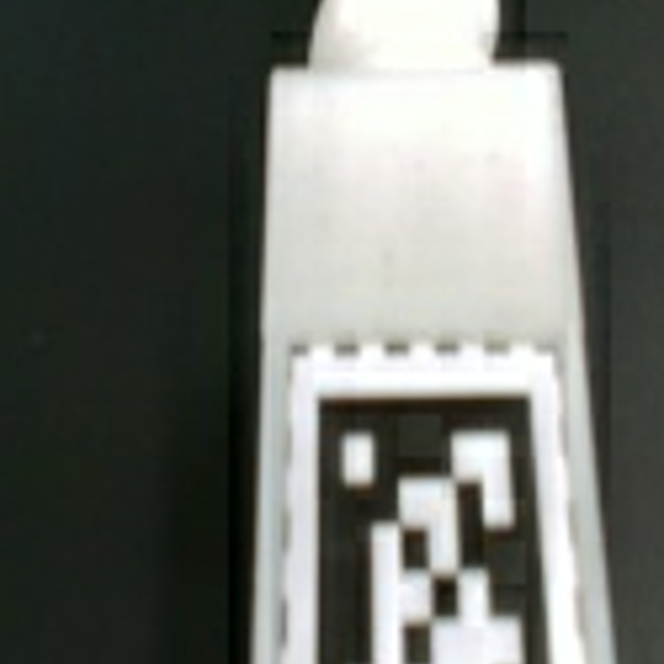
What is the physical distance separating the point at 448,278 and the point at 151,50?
68 millimetres

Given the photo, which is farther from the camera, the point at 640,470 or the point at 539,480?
the point at 640,470

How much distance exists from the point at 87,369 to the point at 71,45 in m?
0.03

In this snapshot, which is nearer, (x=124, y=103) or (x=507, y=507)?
(x=507, y=507)

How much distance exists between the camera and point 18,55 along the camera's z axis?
131 mm

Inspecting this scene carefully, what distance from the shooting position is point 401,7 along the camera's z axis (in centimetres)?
8.9

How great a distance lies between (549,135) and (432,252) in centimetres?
1.4

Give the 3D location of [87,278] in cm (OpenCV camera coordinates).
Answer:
(-3.4, -0.4, 11.8)

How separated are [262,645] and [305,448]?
11 mm

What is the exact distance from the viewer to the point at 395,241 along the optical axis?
7.9 centimetres

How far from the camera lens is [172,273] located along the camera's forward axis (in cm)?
11.8

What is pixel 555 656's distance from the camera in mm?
67

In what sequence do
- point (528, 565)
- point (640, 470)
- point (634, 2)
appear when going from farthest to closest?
1. point (634, 2)
2. point (640, 470)
3. point (528, 565)

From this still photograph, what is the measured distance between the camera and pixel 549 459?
0.07 metres

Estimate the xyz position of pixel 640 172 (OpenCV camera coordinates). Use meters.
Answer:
(0.044, -0.013, 0.118)

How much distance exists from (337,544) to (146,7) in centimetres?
7.8

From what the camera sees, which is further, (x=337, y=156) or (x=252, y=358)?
(x=252, y=358)

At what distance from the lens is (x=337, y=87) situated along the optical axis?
85 mm

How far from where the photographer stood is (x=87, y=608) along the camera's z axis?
104 mm

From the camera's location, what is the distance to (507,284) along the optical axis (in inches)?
3.04

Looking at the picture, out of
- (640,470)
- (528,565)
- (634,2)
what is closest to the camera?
(528,565)

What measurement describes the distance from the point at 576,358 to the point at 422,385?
1.4 centimetres

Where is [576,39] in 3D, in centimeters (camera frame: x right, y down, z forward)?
(3.7, -2.5, 12.5)
